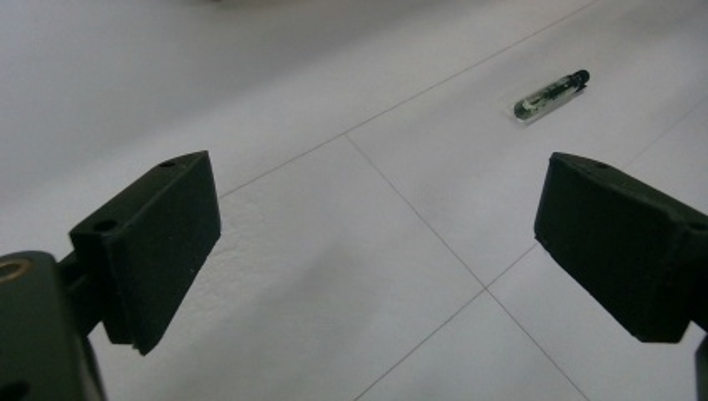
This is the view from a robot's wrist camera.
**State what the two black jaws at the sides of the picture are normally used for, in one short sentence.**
They are used to grip and hold objects.

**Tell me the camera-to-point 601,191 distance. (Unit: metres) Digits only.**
0.060

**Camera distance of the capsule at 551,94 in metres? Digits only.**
0.189

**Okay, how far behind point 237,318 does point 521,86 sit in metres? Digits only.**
0.075

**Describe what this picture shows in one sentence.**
Two black gripper jaws are open above a white surface marked with thin lines, with a small clear and dark capsule-shaped object lying at the upper right.

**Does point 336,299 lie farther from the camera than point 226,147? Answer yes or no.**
no

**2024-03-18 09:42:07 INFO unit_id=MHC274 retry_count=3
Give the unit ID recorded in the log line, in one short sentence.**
The unit ID is MHC274.

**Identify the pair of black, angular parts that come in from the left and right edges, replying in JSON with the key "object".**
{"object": "gripper jaws"}

